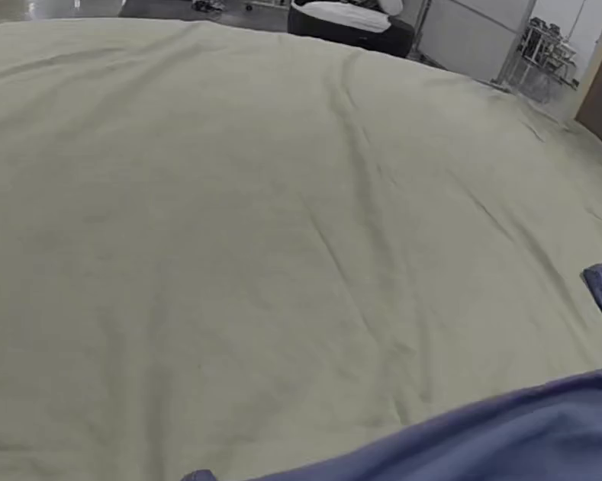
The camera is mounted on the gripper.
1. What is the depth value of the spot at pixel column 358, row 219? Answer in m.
I'd estimate 0.330 meters.
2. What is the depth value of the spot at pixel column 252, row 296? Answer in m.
I'd estimate 0.237 meters.
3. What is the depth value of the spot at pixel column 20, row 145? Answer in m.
I'd estimate 0.301 meters.
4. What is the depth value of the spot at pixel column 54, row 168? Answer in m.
I'd estimate 0.285 meters.
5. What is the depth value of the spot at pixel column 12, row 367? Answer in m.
I'd estimate 0.160 meters.
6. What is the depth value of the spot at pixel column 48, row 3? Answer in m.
I'd estimate 2.939 meters.
